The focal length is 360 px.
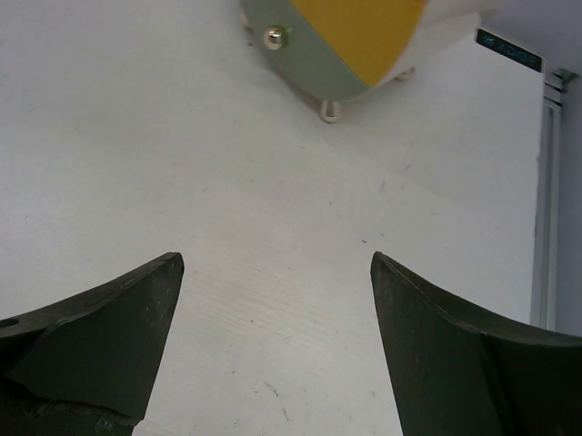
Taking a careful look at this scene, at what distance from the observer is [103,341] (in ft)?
0.29

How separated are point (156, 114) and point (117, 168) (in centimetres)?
7.0

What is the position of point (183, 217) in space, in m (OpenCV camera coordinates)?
(-0.100, -0.005, 0.329)

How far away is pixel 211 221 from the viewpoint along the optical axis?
1.092 feet

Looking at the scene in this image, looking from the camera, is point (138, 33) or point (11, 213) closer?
point (11, 213)

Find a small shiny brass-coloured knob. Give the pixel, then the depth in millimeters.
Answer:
(272, 37), 348 millimeters

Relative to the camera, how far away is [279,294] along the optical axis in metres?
0.32

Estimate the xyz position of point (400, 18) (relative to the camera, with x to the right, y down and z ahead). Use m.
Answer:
(0.078, -0.145, 0.250)

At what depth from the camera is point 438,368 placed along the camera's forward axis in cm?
8.5

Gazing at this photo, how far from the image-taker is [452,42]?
347 millimetres

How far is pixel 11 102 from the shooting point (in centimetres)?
33.5

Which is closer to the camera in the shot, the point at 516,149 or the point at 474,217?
the point at 474,217

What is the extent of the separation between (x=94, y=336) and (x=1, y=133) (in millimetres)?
342

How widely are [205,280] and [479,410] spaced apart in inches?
10.61

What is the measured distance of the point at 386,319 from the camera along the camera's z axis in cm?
13.0

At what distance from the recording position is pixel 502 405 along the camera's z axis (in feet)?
0.20

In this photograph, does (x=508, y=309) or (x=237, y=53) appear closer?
(x=508, y=309)

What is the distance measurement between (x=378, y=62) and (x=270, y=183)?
148 mm
